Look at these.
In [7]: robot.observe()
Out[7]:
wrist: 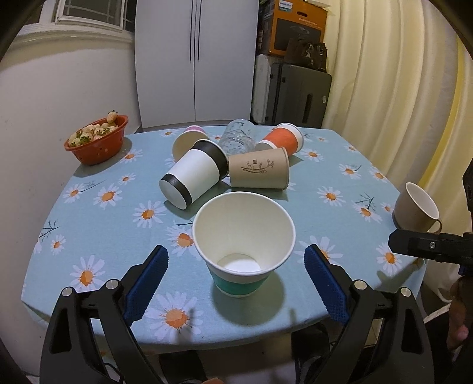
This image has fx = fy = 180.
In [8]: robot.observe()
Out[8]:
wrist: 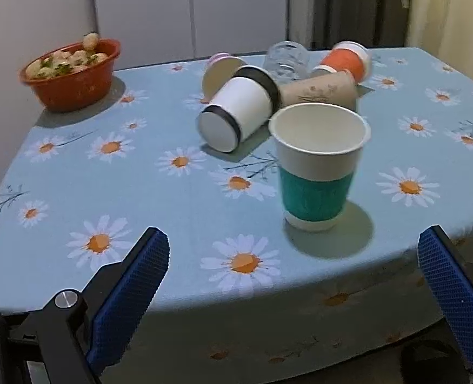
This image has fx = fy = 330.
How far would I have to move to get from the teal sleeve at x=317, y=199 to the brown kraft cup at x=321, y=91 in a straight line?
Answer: 17.6 centimetres
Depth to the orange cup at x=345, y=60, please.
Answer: 43.6 centimetres
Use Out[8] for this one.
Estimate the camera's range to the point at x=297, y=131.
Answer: 26.7 centimetres
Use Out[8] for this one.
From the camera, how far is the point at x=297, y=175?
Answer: 24.0 centimetres
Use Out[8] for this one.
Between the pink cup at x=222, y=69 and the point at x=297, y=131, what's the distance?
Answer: 20.1 centimetres
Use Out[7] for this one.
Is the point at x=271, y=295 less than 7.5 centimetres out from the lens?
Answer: no
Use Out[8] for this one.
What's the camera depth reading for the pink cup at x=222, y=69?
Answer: 41.8 centimetres
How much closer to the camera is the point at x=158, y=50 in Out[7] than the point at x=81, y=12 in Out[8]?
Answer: 29.9 centimetres
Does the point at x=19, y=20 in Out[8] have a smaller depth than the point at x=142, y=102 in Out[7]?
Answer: yes
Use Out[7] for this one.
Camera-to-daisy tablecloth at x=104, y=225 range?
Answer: 22.2 centimetres
